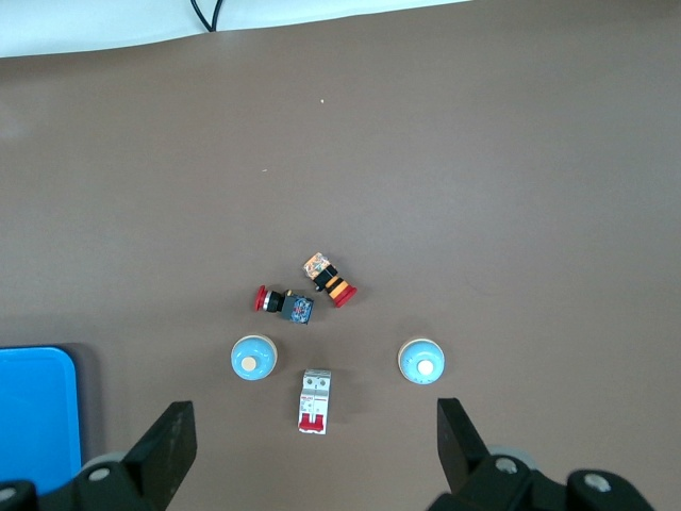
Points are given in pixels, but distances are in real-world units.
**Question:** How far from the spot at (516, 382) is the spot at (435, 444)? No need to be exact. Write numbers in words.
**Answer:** fifteen centimetres

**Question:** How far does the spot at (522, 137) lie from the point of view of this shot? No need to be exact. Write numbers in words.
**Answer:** fifty-eight centimetres

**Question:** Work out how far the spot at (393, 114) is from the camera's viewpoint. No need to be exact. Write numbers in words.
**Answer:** fifty-eight centimetres

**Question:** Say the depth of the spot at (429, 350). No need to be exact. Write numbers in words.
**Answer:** fifty-five centimetres

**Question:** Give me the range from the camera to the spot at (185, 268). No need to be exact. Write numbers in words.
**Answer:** fifty-nine centimetres

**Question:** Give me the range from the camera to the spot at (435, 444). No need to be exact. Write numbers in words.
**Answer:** fifty-nine centimetres

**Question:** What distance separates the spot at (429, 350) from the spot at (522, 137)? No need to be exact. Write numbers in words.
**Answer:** thirty-three centimetres

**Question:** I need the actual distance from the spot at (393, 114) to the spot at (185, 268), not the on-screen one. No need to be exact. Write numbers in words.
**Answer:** thirty-seven centimetres

